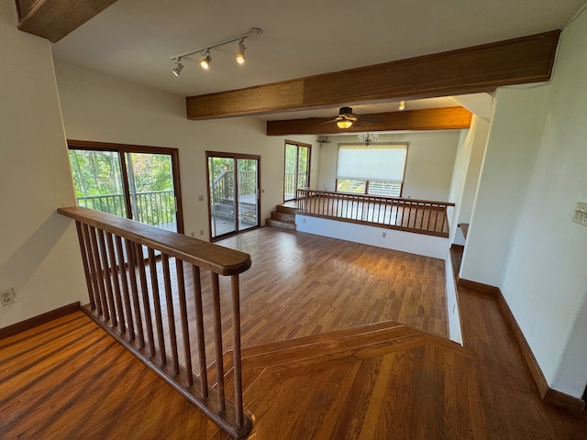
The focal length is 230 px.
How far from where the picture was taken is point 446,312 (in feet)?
10.1

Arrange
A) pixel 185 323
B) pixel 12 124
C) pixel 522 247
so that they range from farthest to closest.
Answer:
pixel 522 247 > pixel 12 124 > pixel 185 323

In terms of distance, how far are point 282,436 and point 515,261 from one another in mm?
2292

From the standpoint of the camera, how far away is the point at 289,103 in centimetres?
308

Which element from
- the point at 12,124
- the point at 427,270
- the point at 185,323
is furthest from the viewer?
the point at 427,270

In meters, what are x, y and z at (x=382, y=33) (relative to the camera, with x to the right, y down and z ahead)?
(0.72, -1.53, 1.91)

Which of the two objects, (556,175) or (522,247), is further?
(522,247)

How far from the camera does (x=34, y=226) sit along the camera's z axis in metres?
1.63

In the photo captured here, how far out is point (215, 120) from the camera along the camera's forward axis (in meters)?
4.82

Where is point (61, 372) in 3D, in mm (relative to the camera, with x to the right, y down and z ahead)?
(-1347, 888, 1361)

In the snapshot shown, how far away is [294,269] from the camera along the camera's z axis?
414 centimetres

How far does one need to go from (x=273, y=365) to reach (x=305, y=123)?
213 inches

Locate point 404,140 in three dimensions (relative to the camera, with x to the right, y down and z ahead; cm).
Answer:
(373, -266, 783)

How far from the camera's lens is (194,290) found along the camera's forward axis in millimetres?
1030

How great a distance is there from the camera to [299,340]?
196cm

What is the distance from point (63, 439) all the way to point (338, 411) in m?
1.28

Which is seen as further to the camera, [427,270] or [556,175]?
[427,270]

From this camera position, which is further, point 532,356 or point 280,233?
point 280,233

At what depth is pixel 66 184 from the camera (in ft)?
5.75

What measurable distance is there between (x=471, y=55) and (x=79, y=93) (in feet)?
14.5

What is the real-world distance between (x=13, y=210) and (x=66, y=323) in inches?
34.4

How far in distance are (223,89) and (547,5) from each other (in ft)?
11.2

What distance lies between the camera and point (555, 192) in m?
1.56
